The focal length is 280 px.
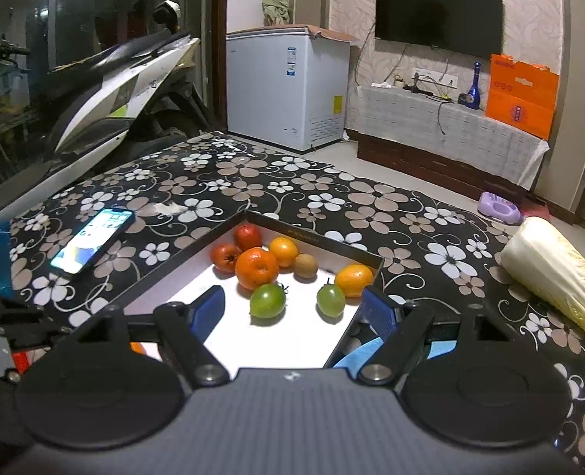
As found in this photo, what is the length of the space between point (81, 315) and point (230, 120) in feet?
7.29

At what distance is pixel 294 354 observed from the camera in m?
0.23

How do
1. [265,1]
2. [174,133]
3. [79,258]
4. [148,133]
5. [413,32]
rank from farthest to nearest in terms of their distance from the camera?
[265,1] > [413,32] > [174,133] > [148,133] > [79,258]

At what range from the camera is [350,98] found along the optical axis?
6.670ft

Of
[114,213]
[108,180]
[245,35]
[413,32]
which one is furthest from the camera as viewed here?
[245,35]

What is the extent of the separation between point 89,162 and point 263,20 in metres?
2.04

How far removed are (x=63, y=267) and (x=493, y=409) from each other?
0.41m

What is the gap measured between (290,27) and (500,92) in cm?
132.0

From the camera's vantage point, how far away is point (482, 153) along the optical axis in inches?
50.89

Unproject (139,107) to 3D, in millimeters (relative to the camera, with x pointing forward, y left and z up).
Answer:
(947, 622, 516)

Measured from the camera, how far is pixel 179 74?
41.47 inches

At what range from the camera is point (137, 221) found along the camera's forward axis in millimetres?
383

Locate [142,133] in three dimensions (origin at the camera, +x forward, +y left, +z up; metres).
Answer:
(1.077, 0.668, 0.452)

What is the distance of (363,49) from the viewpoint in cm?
179.3

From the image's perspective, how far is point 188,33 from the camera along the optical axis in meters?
0.98

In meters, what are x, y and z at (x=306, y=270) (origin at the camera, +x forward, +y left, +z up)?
(0.290, -0.014, -0.034)

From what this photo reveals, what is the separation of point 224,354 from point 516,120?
66.52 inches

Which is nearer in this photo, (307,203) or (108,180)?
(307,203)

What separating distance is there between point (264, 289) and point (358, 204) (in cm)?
25.0

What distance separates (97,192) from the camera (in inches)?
18.04

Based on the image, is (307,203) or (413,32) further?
(413,32)

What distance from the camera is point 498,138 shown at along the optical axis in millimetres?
1184

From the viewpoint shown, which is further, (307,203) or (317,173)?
(317,173)
